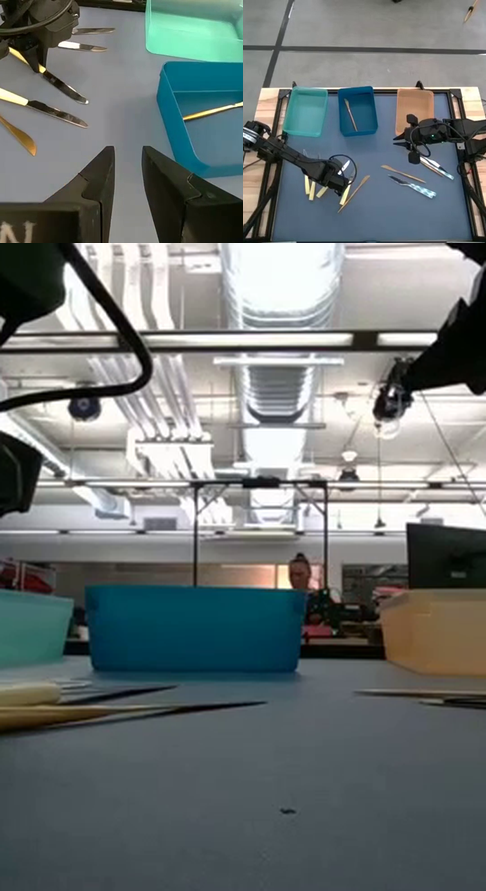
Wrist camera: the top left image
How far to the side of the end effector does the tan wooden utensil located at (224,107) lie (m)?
Just about 0.195 m to the right.

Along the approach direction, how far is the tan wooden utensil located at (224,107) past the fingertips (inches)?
Around 11.3 in forward.

